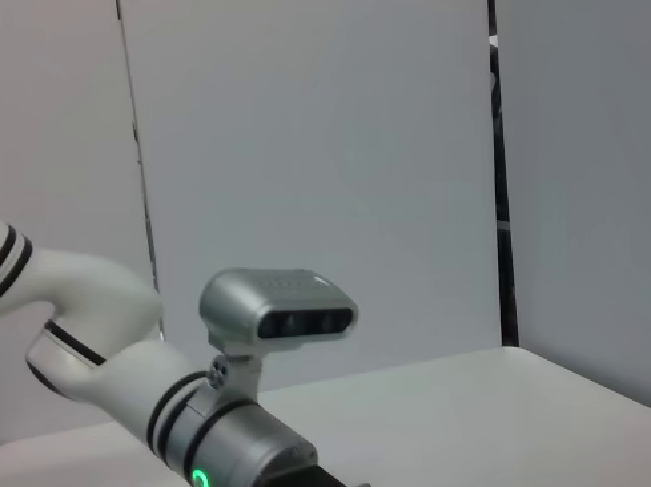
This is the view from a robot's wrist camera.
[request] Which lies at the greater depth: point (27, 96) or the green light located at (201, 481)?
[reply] Point (27, 96)
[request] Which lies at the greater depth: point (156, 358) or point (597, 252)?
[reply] Point (597, 252)
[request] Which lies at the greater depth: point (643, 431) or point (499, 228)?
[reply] Point (499, 228)
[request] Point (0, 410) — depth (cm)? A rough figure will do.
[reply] About 81 cm
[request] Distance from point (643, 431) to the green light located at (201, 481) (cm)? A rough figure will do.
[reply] About 44 cm
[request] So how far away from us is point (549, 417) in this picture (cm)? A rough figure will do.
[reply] About 76 cm
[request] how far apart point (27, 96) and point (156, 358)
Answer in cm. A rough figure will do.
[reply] About 38 cm
